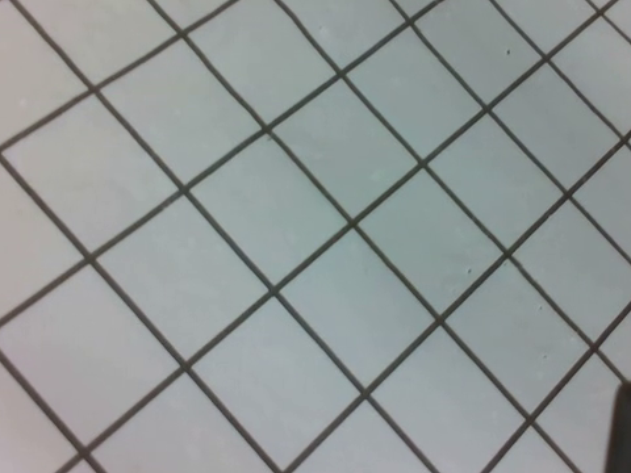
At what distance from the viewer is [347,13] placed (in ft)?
1.02

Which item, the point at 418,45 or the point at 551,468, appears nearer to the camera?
the point at 551,468

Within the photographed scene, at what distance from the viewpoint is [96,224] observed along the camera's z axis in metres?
0.27

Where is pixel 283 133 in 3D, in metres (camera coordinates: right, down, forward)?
(-0.012, -0.037, 0.289)

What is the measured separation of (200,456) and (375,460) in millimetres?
57

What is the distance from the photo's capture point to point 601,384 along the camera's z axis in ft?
0.94

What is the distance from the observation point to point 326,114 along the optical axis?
0.969 ft

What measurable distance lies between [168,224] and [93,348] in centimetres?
4.7

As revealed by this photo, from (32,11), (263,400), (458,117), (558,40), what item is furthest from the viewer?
(558,40)

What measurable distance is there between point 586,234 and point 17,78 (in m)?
0.21

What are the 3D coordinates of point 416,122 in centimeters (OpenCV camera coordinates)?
(3.8, -4.4, 30.3)

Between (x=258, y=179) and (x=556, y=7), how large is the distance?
154 mm

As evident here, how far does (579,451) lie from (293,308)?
0.11 m

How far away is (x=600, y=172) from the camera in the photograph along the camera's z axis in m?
0.32

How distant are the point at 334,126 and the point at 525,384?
11.6cm

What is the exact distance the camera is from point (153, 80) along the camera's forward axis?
0.28 meters

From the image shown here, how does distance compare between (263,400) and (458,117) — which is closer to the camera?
(263,400)

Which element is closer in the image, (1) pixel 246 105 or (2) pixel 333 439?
(2) pixel 333 439

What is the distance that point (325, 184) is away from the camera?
287mm

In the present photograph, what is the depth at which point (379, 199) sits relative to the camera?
290mm

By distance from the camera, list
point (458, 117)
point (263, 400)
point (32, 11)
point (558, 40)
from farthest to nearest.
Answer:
point (558, 40)
point (458, 117)
point (32, 11)
point (263, 400)

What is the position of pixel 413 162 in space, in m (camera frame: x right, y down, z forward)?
(0.037, -0.028, 0.298)

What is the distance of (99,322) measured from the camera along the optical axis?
0.842 feet
